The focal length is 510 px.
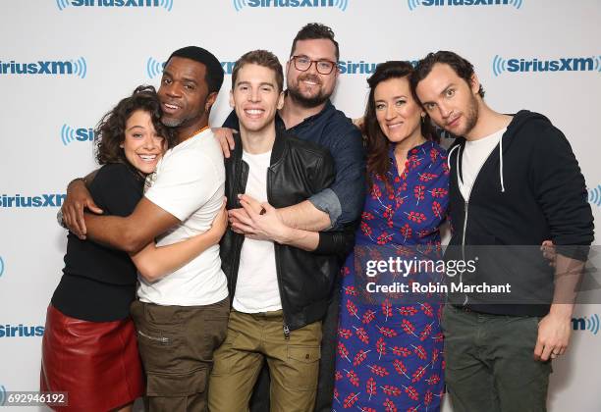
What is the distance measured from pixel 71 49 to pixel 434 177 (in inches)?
73.5

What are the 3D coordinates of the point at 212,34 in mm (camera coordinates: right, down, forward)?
(-433, -844, 2523)

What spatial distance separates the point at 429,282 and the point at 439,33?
1.25m

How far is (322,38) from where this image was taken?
7.42 ft

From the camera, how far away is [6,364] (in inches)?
106

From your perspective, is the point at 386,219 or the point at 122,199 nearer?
the point at 122,199

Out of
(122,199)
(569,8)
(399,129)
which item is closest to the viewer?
(122,199)

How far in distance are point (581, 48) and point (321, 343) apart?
1.91 m

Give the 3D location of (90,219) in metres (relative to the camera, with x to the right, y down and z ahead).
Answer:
(-0.70, 0.04, 1.71)

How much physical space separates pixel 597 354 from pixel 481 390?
43.3 inches

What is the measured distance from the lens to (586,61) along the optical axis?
2521mm

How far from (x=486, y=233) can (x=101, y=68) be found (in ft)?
6.44

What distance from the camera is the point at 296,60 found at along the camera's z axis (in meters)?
2.26

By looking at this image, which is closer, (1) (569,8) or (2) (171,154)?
(2) (171,154)

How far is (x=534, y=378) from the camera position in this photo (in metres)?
1.83

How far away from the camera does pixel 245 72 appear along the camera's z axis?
1.90 meters

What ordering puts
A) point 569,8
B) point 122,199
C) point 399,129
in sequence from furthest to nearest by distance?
point 569,8, point 399,129, point 122,199

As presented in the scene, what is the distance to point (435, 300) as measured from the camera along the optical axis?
6.72ft

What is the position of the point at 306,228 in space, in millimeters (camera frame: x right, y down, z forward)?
(24, 82, 1903)

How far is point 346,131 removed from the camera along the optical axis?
2143 millimetres

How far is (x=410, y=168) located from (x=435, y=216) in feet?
0.70

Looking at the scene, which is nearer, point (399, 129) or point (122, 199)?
point (122, 199)

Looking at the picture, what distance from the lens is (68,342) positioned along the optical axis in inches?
68.6
